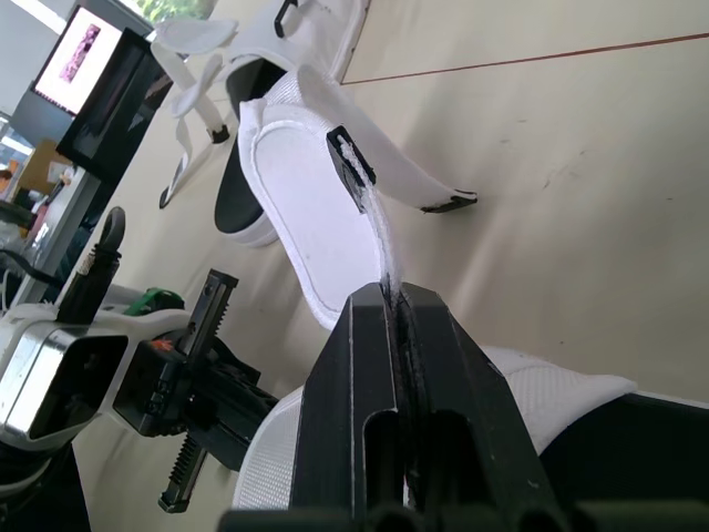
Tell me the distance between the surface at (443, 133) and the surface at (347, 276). Approx. 0.124 meters
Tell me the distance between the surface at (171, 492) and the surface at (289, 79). Approx. 0.197 meters
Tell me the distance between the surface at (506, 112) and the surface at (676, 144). Approx. 0.073 meters
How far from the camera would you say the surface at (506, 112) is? Approx. 0.194 meters
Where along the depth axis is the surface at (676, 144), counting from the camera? Approx. 0.138 meters
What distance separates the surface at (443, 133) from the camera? Approx. 0.216 meters
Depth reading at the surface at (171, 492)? Approx. 0.208 meters
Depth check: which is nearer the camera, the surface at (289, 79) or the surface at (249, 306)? The surface at (289, 79)
